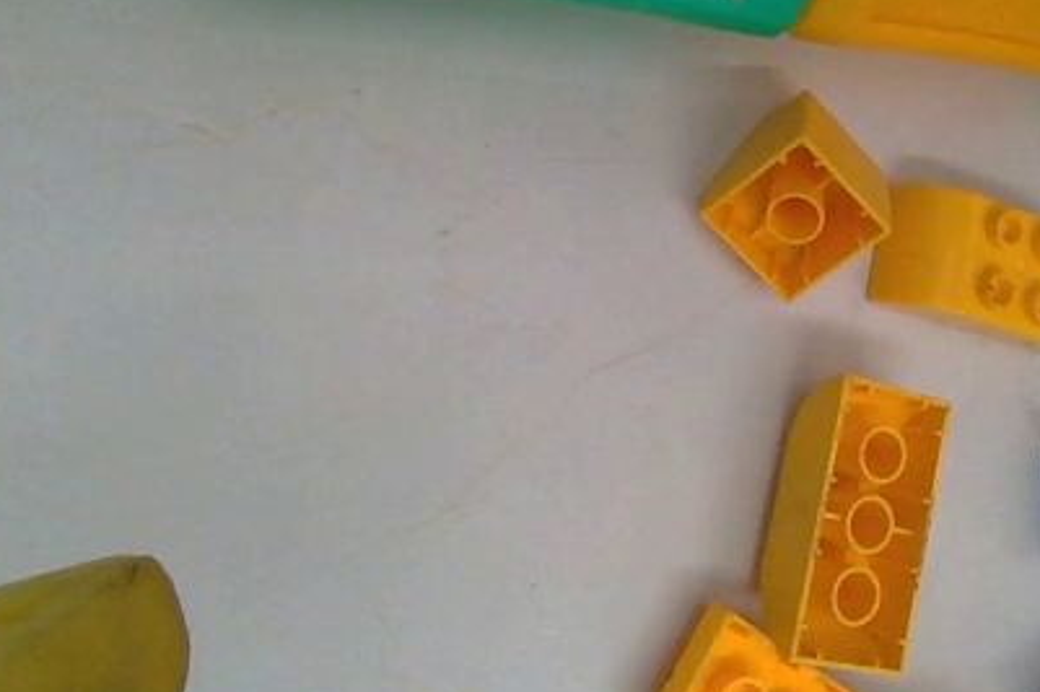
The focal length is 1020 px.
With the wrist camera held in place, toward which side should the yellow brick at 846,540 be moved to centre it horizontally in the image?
left
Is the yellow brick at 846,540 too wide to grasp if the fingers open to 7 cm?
nope
